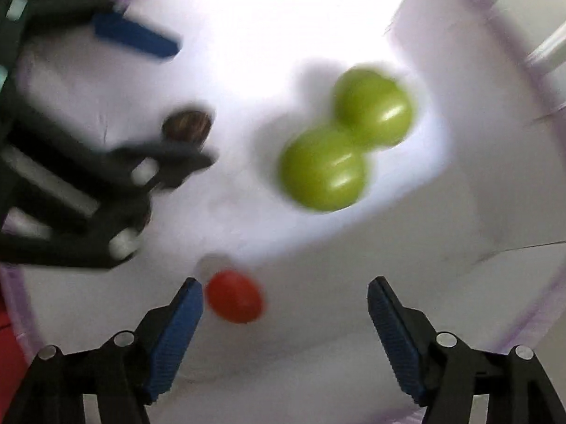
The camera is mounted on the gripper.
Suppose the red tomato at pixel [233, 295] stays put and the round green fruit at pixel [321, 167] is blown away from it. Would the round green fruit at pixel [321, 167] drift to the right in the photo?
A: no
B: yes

B: yes

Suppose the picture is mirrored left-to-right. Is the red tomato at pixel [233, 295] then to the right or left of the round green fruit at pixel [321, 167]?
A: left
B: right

B: right

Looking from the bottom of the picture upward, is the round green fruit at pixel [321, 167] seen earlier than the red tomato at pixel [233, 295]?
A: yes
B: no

B: no

